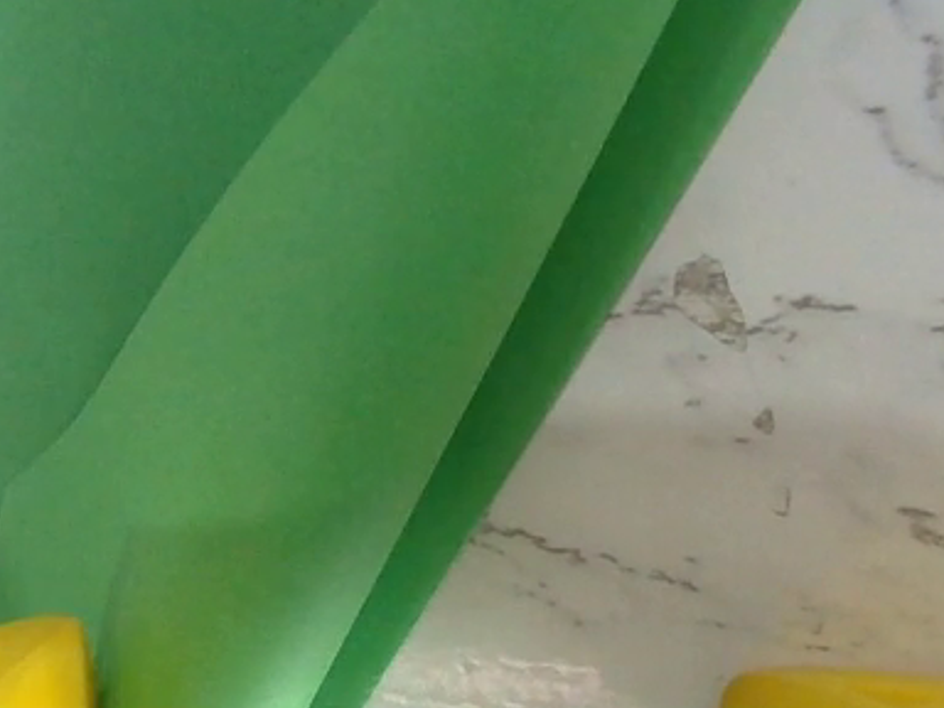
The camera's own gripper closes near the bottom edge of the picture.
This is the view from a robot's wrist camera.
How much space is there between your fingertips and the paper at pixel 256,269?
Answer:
1.7 in
